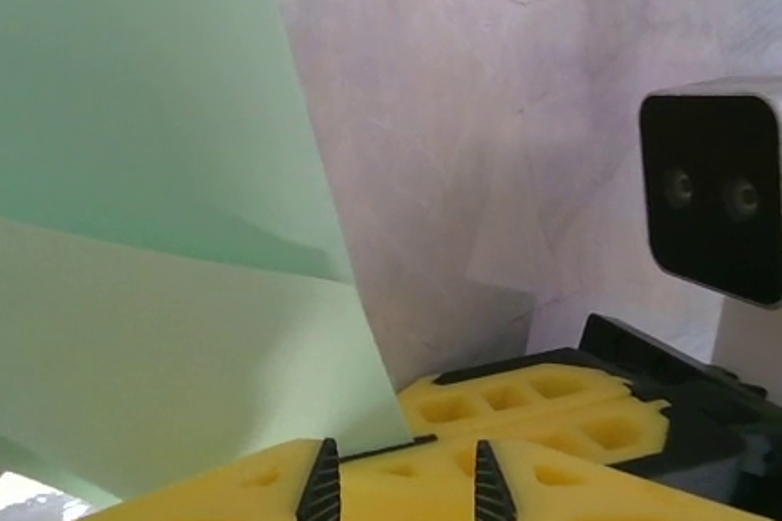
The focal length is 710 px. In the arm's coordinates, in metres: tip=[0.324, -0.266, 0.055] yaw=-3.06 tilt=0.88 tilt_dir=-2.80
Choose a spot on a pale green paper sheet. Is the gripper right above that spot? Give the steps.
Pale green paper sheet: at (134, 368)
Spot straight below the gripper: (260, 400)
Offset right in the picture ≈ -0.019 m
Offset up in the picture ≈ 0.012 m
Picture right, in the arm's axes = (cos(yaw), sin(yaw)) = (cos(-3.06), sin(-3.06)) = (-0.997, -0.082)
Picture up, in the arm's axes = (-sin(yaw), cos(yaw)) = (0.082, -0.997)
Move = offset right × picture right + offset up × picture up = -0.019 × (-0.997, -0.082) + 0.012 × (0.082, -0.997) = (0.020, -0.010) m
New position = tip + move = (0.324, -0.266) + (0.020, -0.010) = (0.344, -0.276) m
Length of the move = √(0.020² + (-0.010)²) = 0.022 m
Lined up (within 0.02 m)? 0.022 ≥ 0.02, so no
